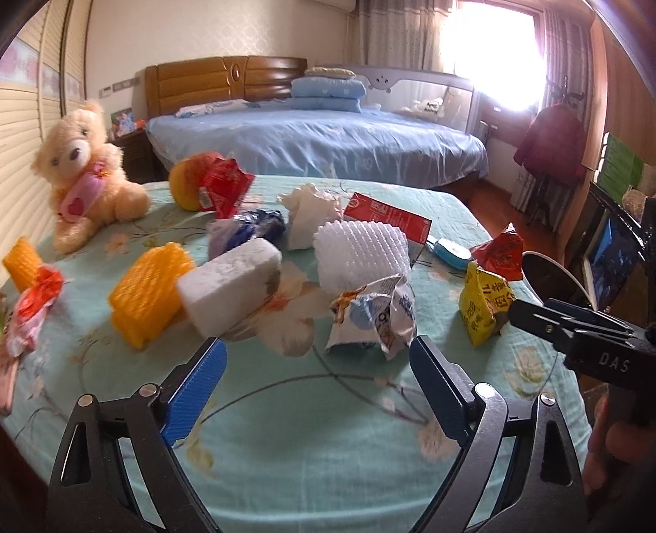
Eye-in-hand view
Q: From the camera's point of view, how much farther is the bed seen at <328, 140> than the white sponge seen at <232, 287> (millimetres)? Roughly is fine.
A: 408 millimeters
Q: Give the depth of the red wrapper seen at <222, 187> relative to the camera. Report lengths in millimetres. Roughly is fine.
A: 278 millimeters
Q: Need depth of the crumpled white wrapper seen at <371, 318> from the camera. Report lengths in millimetres. Roughly is fine.
A: 153 millimeters
Q: Distance of the point at <425, 221> from the lens (millimetres)? Roughly is fine.
A: 227 millimeters
Q: What's the spatial distance between the orange fruit seen at <185, 185> and the red carton seen at <388, 215> (millimetres)? Roughly is fine.
A: 259 millimeters
Q: How far do you reckon the white sponge seen at <232, 287> is from the red wrapper seen at <222, 187> (millimetres)? Roughly is fine.
A: 168 millimeters
Q: How far does the camera sit from the tabletop seen at <328, 463> (millimetres)? Roughly is fine.
A: 112 millimeters
Q: Figure out whether the red carton seen at <388, 215> or the orange fruit seen at <185, 185> is nearer the camera.
A: the red carton
